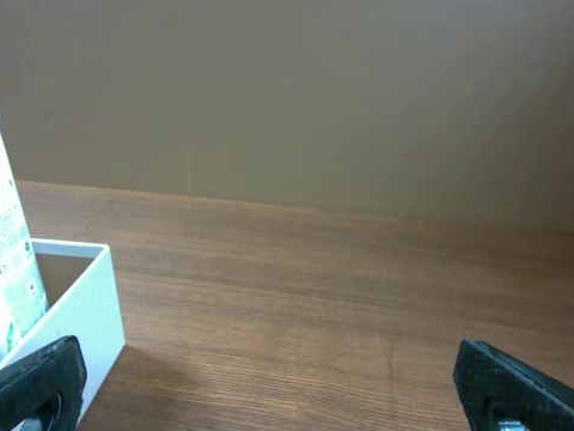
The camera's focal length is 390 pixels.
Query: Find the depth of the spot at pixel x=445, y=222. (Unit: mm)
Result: Around 609 mm.
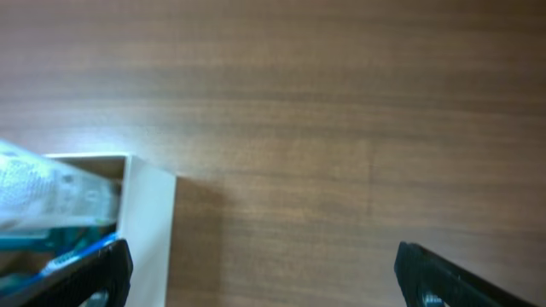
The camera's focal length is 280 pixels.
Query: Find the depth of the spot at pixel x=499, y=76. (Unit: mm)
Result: Around 341 mm.
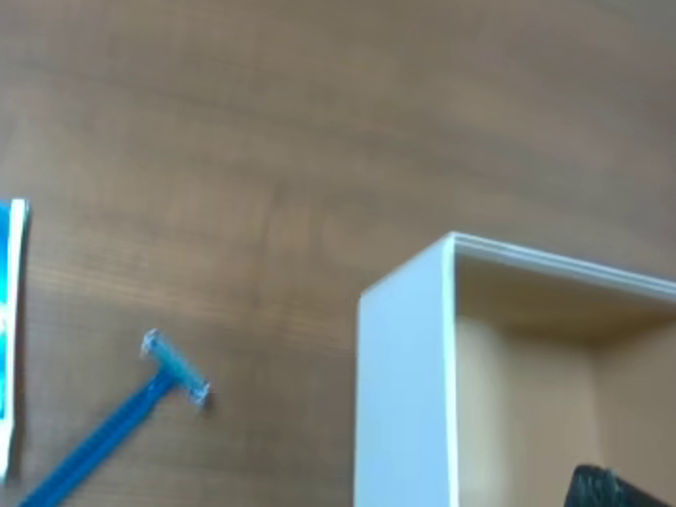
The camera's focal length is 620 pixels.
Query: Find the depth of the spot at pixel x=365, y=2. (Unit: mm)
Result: Around 504 mm.
